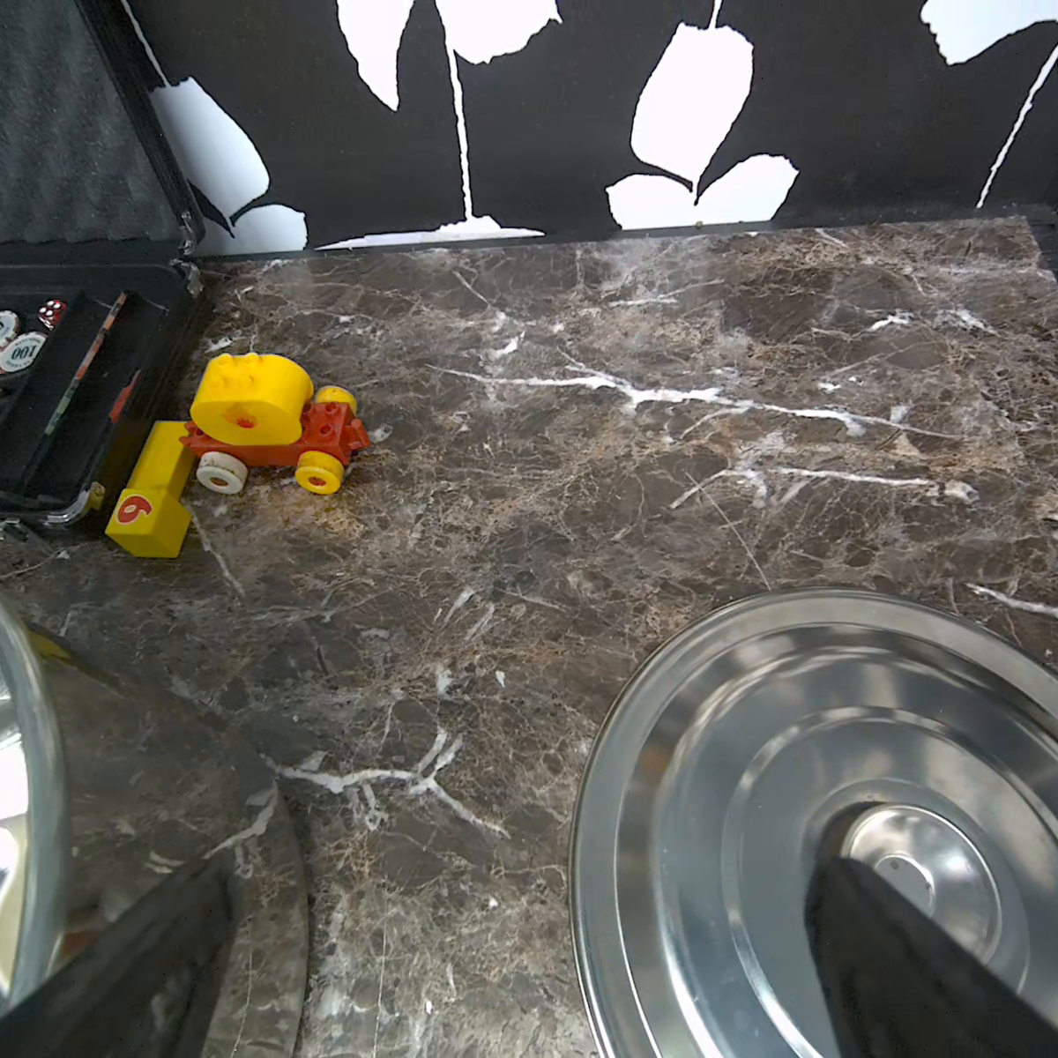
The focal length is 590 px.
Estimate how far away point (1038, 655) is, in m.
0.292
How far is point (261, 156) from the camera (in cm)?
45.4
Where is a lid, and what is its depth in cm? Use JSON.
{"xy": [818, 703], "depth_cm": 28.5}
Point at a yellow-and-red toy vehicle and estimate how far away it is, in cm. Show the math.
Pixel: (266, 420)
Edge pixels: (127, 483), (351, 394)
Size in the image = √((351 − 127)² + (483 − 394)²) = 241 px
Physical size ≈ 15.0 cm
Depth = focal length × physical size / size in the image = 590 × 15.0 / 241 = 36.7 cm
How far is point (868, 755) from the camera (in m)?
0.261
